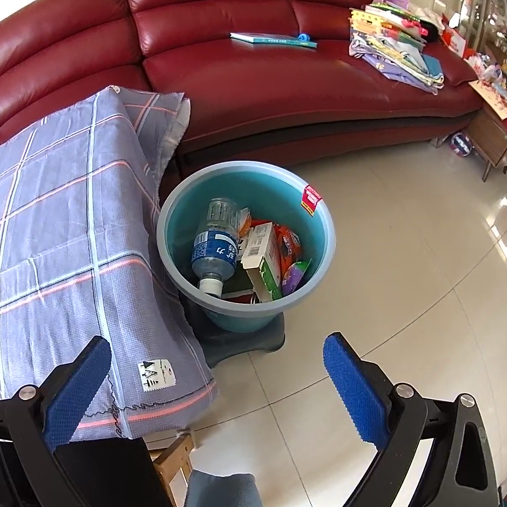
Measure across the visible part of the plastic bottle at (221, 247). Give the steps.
Actual span: about 6.3 cm
Edge pixels: (194, 240), (237, 252)
Span in pixels = sqrt((237 - 194)^2 + (252 - 240)^2) = 45 px
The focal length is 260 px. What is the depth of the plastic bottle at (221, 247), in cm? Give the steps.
Distance = focal length * actual span / span in pixels = 260 * 6.3 / 45 = 36.4 cm
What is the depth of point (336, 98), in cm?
57.8
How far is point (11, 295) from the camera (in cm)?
25.3
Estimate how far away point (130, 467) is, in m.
0.22
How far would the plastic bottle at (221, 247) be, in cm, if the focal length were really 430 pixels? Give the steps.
Distance = focal length * actual span / span in pixels = 430 * 6.3 / 45 = 60.2 cm
